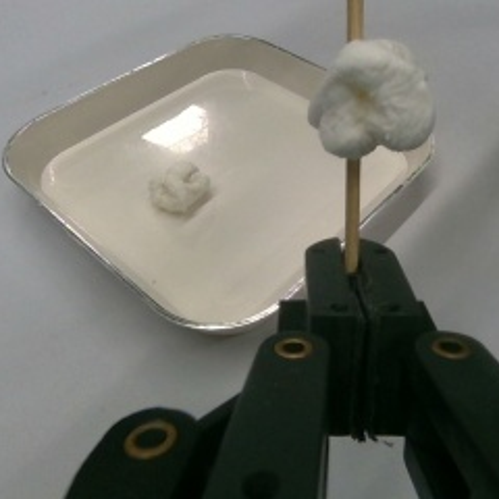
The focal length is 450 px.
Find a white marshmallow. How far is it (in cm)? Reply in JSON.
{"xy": [371, 109], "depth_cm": 8.9}
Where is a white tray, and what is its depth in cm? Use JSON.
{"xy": [206, 109], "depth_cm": 24.1}
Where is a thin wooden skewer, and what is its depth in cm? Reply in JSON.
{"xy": [352, 252], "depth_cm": 9.7}
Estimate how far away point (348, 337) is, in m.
0.079
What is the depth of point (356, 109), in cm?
9.0
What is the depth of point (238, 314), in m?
0.165
